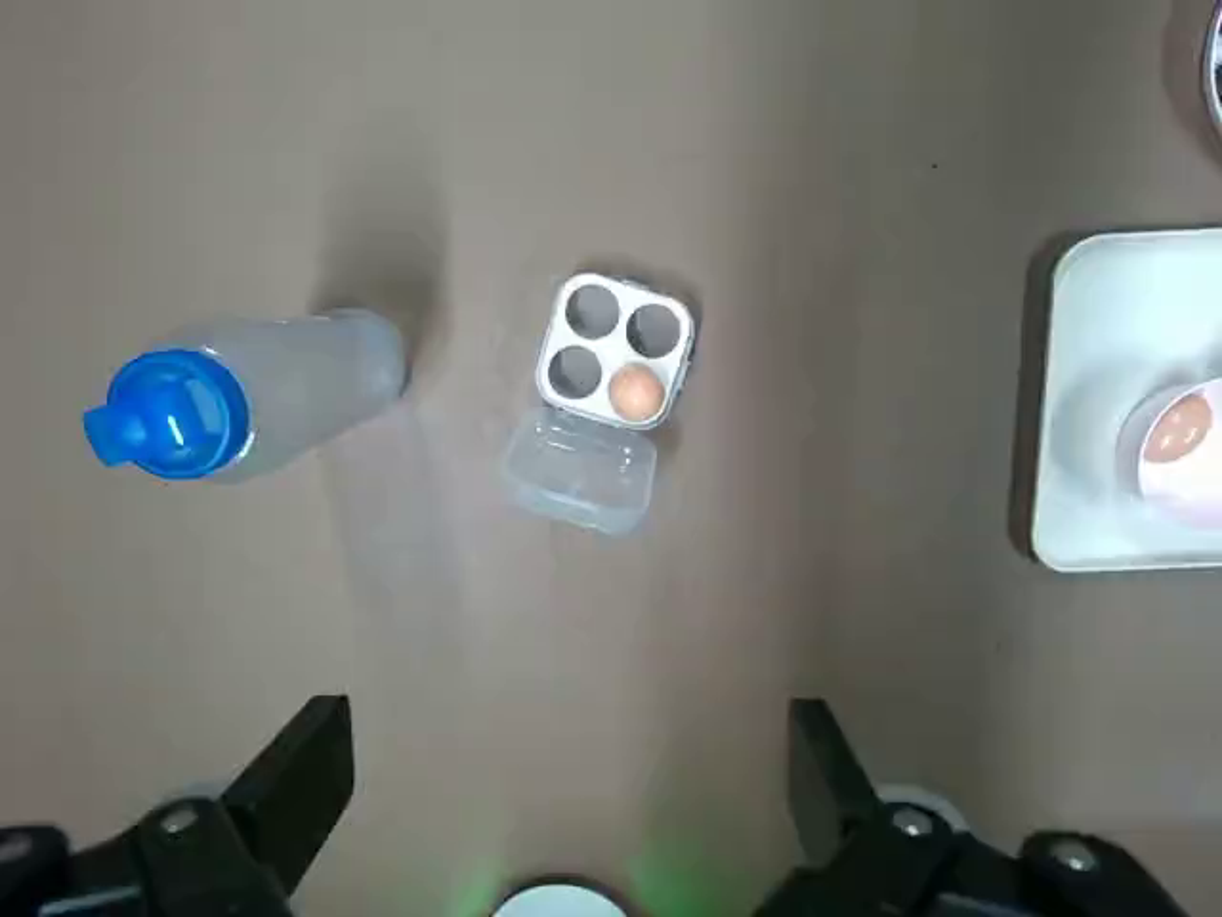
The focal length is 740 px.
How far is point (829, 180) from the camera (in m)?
0.550
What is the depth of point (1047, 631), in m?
0.629
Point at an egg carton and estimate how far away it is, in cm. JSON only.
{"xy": [613, 323], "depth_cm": 56.0}
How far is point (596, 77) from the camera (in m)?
0.537
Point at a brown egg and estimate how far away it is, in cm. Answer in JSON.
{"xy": [634, 390], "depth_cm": 53.8}
